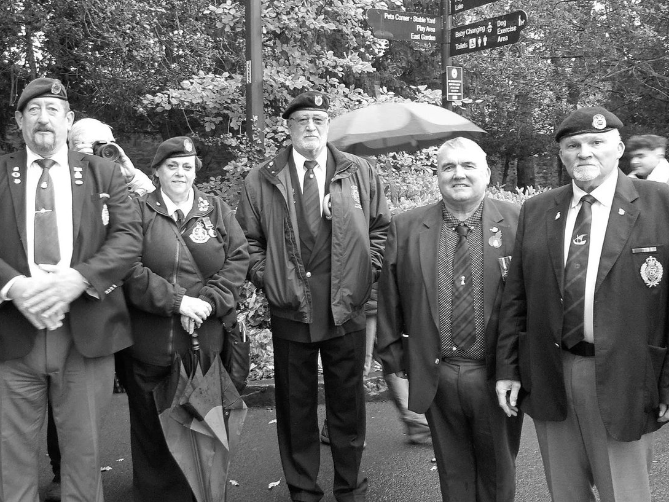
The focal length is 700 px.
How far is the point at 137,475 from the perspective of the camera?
372 cm

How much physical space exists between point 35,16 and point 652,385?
32.1 ft

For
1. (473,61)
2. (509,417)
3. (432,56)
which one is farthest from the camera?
(473,61)

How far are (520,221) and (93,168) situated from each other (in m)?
2.05

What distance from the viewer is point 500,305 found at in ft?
10.2

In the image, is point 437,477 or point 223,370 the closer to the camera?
point 223,370

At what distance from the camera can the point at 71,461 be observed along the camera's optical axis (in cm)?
332

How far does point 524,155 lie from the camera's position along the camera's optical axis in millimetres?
18500

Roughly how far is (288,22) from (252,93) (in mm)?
1805

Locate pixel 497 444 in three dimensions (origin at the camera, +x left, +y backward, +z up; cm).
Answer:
(-74, -319, -88)

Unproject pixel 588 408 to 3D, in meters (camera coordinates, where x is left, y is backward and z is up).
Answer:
(-1.00, -2.78, -0.62)

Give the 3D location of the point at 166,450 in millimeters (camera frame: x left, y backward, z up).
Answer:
(887, -3729, -1053)

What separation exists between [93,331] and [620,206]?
7.82 ft

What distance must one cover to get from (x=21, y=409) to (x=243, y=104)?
6232 mm

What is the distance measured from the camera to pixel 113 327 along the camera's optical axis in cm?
341

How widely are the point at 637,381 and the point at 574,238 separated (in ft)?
1.97

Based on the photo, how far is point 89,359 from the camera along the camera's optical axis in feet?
11.0

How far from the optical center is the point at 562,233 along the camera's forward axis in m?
2.88

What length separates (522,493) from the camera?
4087 mm

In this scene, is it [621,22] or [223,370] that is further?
[621,22]

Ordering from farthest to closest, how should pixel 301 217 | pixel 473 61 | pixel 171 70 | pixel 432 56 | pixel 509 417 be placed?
pixel 473 61
pixel 432 56
pixel 171 70
pixel 301 217
pixel 509 417

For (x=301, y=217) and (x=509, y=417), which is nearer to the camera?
(x=509, y=417)

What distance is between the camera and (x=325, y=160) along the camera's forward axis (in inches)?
157
